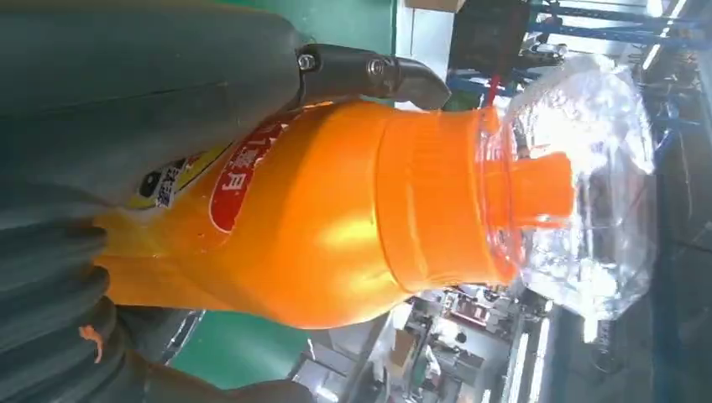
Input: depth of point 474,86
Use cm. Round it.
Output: approx. 250 centimetres
